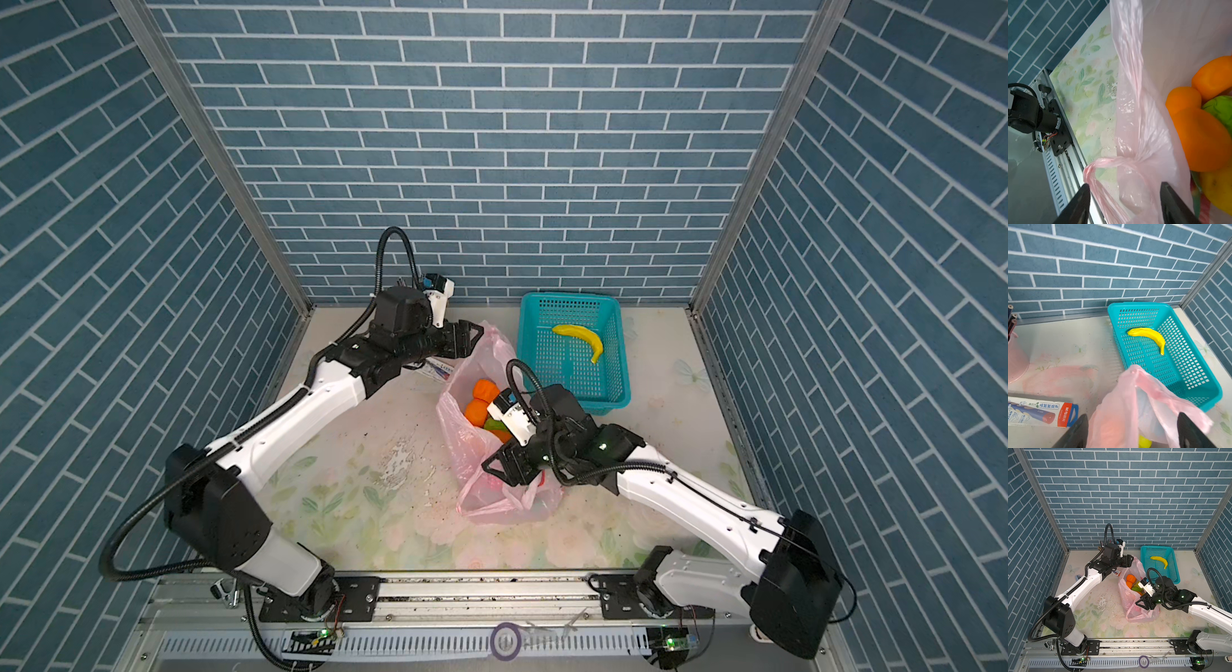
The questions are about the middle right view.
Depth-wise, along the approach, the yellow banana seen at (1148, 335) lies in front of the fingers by 0.401 m.
